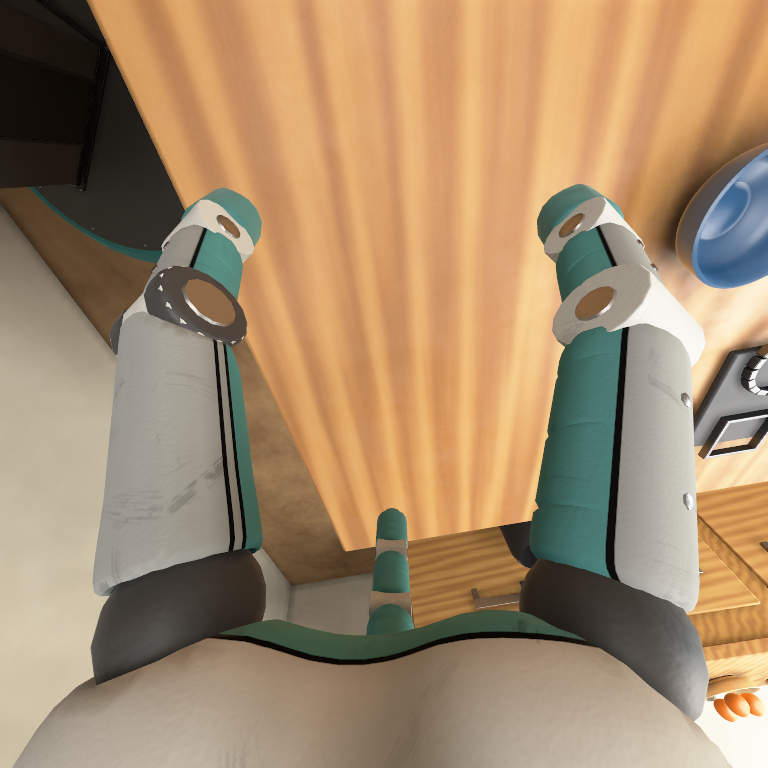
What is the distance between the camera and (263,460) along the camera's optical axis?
173.4cm

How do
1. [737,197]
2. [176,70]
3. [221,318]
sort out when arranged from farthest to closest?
[737,197], [176,70], [221,318]

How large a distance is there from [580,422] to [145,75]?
1.043 feet

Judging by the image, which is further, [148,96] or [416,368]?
[416,368]

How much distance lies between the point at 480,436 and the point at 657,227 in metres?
0.278

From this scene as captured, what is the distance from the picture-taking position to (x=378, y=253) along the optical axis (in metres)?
0.277

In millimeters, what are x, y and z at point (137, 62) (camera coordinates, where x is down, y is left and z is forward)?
(-205, 157, 200)

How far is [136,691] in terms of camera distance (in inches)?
1.13

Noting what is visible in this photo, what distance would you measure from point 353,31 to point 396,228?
0.118 meters

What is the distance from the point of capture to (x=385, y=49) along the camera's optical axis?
206 mm

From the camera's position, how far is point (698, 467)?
50.0cm

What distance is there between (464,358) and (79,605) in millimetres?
1462

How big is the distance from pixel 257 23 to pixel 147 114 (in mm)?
94

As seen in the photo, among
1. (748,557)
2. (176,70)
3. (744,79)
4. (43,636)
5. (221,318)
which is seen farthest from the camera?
(748,557)

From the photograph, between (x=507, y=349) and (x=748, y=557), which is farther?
(x=748, y=557)

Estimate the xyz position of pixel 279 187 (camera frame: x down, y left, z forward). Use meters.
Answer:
(-0.153, 0.081, 0.244)

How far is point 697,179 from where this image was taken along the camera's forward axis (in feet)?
0.867

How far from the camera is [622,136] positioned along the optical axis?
0.797 ft

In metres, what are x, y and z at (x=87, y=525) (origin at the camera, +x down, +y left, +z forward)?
(0.487, 1.021, 1.077)

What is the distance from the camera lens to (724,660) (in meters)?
1.278

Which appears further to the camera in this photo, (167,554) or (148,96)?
(148,96)

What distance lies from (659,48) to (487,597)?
189.8 cm

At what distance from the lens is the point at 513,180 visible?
0.832ft
